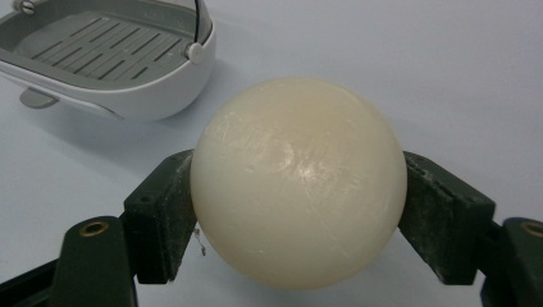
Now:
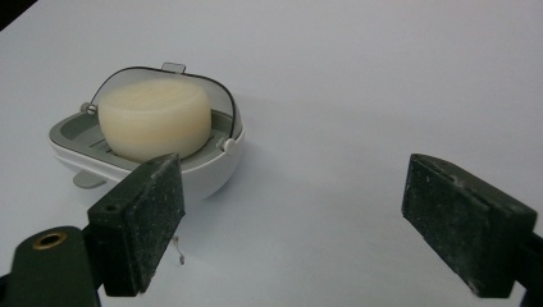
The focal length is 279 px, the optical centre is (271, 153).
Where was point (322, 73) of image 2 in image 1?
out of view
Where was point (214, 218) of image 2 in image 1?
[180, 144]
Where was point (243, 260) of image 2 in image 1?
hidden
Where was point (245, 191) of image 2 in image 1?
[216, 117]
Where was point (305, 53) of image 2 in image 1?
out of view
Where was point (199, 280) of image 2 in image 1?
hidden
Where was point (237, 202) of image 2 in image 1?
[207, 128]
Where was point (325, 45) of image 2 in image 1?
out of view
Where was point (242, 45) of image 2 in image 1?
out of view
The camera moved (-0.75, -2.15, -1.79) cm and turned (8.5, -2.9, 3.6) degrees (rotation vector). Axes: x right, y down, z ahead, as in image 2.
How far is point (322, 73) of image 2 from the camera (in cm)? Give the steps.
Same point in image 1: out of view, so can't triangulate
Depth ≈ 24.3 cm
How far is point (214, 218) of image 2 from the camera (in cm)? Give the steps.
Same point in image 1: (180, 144)
Lens distortion: small
With the camera's turn undone = (180, 144) rotated by (-8.5, 2.9, -3.6) degrees = (196, 191)
Parallax in y = 191 − 218 = -27 px
Pixels from centre = 191 − 153 = 38 px
Depth = (focal length × move down − pixels from centre × move ahead) ÷ parallax = (279 × (-2.15) − 38 × (-1.79)) ÷ (-27) = (-599.85 − (-68.02)) ÷ (-27) = -531.83 ÷ (-27) = 19.7 cm
